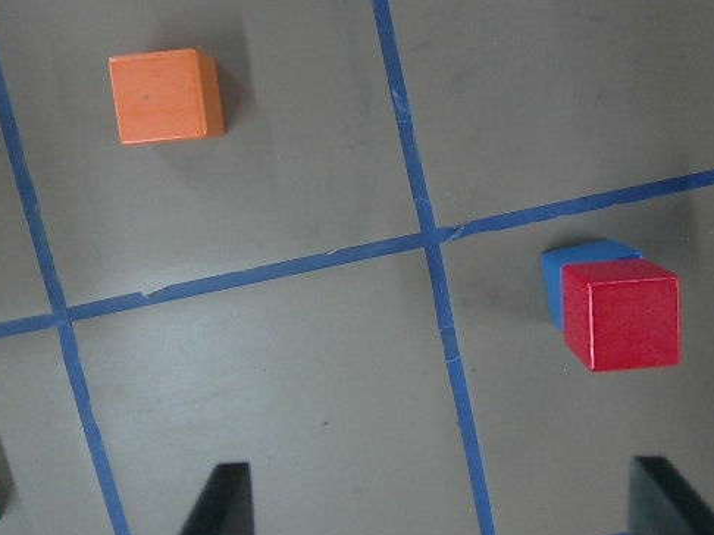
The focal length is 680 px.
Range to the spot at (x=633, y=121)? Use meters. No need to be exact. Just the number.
0.42

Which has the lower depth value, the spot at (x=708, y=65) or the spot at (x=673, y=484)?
spot at (x=673, y=484)

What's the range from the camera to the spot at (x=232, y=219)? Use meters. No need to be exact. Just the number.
0.44

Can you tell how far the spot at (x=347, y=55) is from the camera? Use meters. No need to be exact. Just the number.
0.42

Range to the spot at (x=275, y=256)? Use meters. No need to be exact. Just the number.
0.44

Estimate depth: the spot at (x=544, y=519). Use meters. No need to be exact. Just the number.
0.48

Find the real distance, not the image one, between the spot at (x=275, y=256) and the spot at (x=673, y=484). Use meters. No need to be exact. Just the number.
0.34

